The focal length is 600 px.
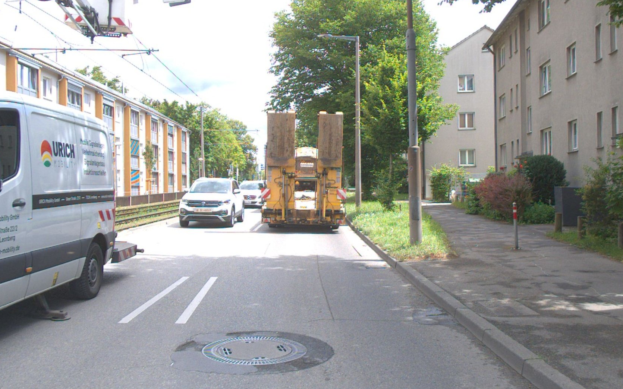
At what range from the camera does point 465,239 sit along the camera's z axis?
14345 mm

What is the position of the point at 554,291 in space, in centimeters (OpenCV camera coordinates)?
(310, 118, 774)

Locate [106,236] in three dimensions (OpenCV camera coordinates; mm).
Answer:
(-2761, 539, 8087)

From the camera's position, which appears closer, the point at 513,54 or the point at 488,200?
the point at 488,200

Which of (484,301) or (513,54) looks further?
(513,54)

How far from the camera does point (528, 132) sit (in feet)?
94.6

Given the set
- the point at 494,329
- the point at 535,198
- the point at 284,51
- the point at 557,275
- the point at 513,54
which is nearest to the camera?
the point at 494,329

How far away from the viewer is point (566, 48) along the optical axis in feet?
72.6

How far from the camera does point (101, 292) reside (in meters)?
7.80

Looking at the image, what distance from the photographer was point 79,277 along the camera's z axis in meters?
7.20

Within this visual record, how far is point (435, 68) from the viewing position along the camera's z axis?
39.9 m

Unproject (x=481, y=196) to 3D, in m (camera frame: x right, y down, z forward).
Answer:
(6.91, 0.08, 24.58)

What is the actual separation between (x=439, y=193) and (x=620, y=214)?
2692 cm

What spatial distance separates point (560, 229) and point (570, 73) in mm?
9658

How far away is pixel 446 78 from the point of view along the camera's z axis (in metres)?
44.4

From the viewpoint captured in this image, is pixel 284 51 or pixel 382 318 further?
pixel 284 51

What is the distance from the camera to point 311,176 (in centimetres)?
2857

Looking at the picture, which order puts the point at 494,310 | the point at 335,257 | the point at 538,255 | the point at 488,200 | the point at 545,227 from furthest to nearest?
the point at 488,200
the point at 545,227
the point at 335,257
the point at 538,255
the point at 494,310

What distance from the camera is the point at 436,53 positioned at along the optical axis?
38688mm

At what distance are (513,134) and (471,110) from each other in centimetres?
1386

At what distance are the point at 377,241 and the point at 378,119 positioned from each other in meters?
9.00

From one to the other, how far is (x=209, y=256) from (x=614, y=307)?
744 centimetres

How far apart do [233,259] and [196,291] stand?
11.1 ft
